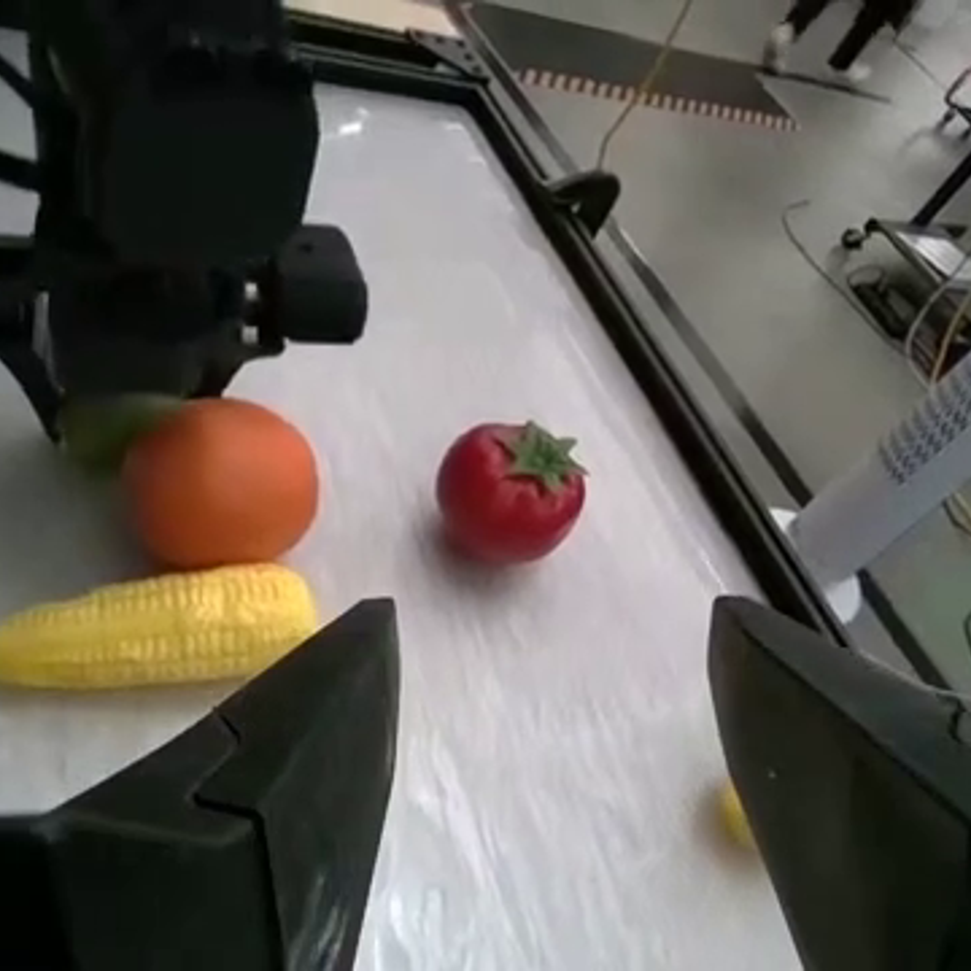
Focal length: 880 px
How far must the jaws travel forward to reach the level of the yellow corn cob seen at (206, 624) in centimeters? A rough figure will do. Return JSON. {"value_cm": 18}
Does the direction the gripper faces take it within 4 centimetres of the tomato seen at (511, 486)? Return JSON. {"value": false}
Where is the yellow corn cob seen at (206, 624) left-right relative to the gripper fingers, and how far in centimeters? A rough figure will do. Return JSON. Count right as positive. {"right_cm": -11}
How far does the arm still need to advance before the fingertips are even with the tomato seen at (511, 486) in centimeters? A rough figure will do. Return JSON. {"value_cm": 28}
